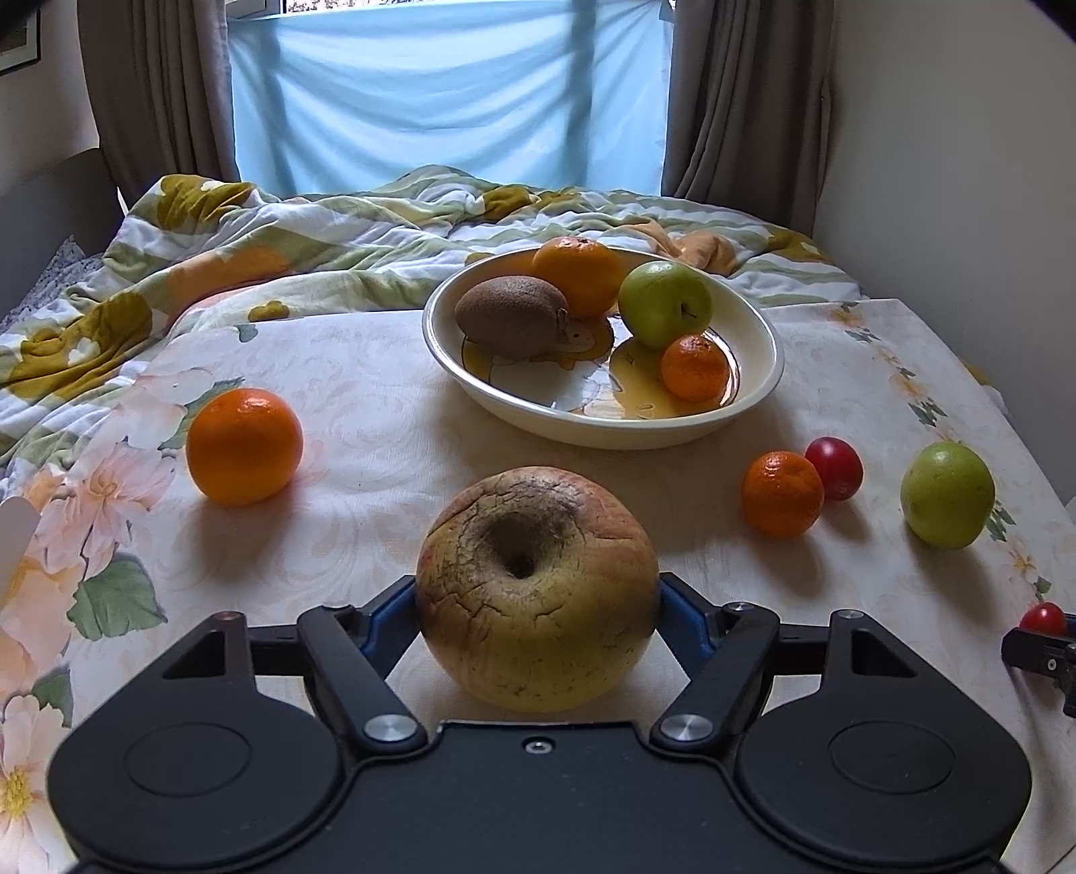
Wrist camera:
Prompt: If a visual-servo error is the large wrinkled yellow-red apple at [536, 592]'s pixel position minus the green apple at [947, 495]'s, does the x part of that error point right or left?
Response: left

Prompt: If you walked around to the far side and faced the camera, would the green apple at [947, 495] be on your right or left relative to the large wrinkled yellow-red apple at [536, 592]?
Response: left

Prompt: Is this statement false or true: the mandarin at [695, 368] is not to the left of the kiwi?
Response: true

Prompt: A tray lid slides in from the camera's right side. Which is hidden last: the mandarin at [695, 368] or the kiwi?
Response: the kiwi

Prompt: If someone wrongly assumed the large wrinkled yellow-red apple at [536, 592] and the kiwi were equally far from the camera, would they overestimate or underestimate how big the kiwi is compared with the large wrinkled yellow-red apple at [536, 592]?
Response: underestimate

